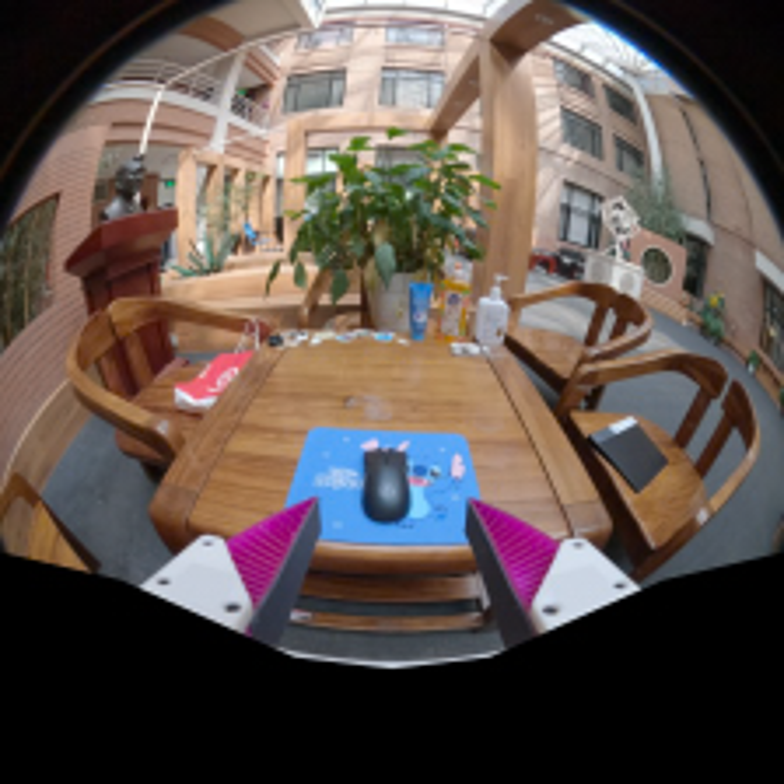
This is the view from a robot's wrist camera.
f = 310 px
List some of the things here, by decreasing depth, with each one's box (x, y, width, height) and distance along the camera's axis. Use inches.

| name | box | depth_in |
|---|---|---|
| white sculpture | [602, 196, 38, 63] | 154.9 |
| wooden chair | [298, 270, 73, 62] | 59.3 |
| wooden chair | [504, 280, 150, 112] | 47.0 |
| green potted plant | [287, 136, 213, 196] | 44.5 |
| yellow bottle | [438, 262, 34, 81] | 31.4 |
| white pump bottle | [476, 273, 35, 73] | 31.1 |
| blue tube | [410, 284, 24, 56] | 30.8 |
| red paper bag | [175, 350, 77, 63] | 30.6 |
| black notebook | [592, 416, 76, 78] | 26.5 |
| blue mouse pad | [287, 427, 193, 119] | 16.9 |
| black computer mouse | [364, 448, 46, 74] | 14.0 |

